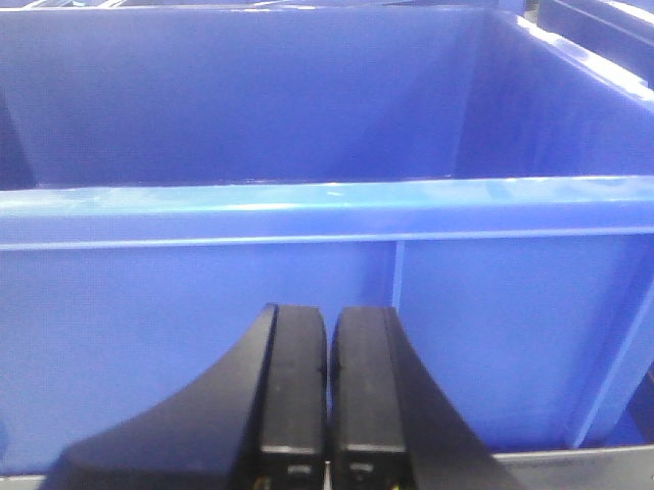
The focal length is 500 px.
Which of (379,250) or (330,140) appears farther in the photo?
(330,140)

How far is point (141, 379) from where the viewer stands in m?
0.232

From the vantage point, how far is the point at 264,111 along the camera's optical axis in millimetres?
480

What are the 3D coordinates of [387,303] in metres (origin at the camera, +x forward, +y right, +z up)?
(0.214, 0.031, -0.034)

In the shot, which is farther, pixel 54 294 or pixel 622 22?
pixel 622 22

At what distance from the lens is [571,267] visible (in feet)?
0.678

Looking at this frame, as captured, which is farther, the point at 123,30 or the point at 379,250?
the point at 123,30

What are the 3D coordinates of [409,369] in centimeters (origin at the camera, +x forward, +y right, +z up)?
(9.1, 1.7, -2.6)

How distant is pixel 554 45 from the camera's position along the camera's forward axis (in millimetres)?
336

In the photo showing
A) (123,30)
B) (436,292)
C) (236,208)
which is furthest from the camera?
(123,30)

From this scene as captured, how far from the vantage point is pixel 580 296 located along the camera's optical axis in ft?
0.709

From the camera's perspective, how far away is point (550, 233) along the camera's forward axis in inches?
7.17

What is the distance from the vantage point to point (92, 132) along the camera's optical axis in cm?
47.9

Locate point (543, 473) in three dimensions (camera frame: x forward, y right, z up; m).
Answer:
(0.291, 0.131, -0.144)

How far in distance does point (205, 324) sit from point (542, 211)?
0.455ft

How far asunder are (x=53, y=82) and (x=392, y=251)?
398 millimetres

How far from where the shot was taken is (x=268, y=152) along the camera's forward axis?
19.77 inches

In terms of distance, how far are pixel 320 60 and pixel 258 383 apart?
419 millimetres

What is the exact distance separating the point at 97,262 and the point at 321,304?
8.9 cm

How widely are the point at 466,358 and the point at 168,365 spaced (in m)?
0.137

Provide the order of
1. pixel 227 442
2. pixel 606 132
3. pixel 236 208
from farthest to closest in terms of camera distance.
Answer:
pixel 606 132 → pixel 236 208 → pixel 227 442

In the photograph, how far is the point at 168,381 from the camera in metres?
0.234

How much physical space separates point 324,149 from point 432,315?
310 millimetres
